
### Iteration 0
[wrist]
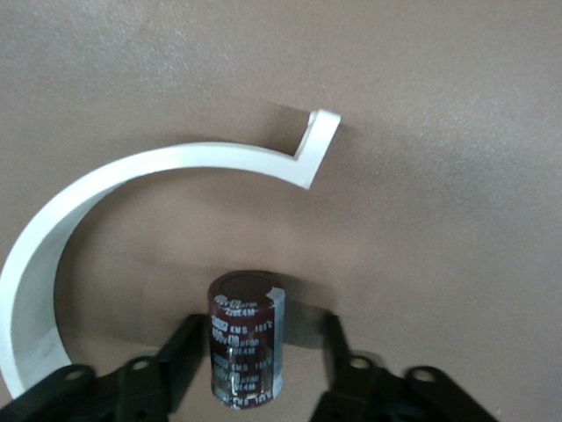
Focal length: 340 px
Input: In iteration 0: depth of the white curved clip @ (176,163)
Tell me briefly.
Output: Seen from the camera, the white curved clip @ (176,163) lies at a depth of 4.2 inches.

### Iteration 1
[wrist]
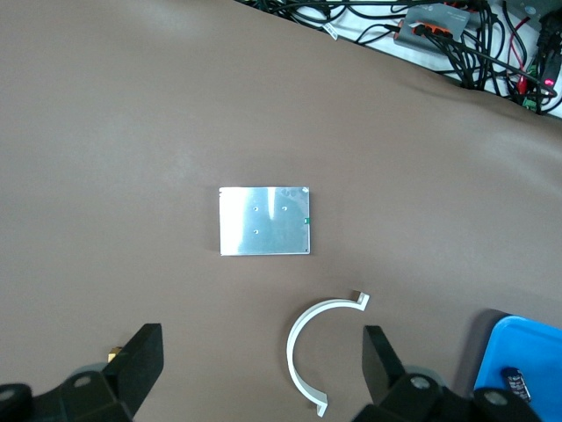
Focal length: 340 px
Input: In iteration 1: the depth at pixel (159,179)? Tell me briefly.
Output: The camera sees pixel (159,179) at a depth of 20.6 inches.
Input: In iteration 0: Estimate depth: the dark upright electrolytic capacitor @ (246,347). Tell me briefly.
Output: The camera sees the dark upright electrolytic capacitor @ (246,347) at a depth of 4.9 inches.
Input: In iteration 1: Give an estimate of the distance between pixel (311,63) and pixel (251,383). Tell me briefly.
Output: The straight-line distance between pixel (311,63) and pixel (251,383) is 20.4 inches.
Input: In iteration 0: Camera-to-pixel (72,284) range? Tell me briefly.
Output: From where the picture was taken, pixel (72,284) is about 5.7 inches away.
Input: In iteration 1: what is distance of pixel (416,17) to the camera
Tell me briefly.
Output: Pixel (416,17) lies at roughly 20.5 inches from the camera.
